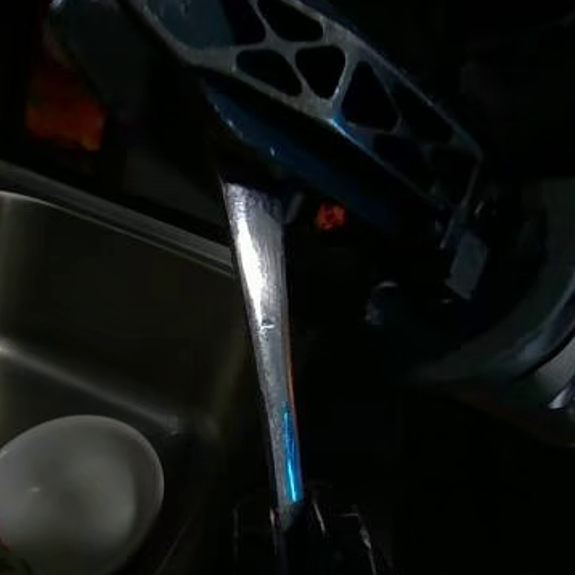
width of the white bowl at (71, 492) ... 13 centimeters
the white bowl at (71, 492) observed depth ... 55 centimeters
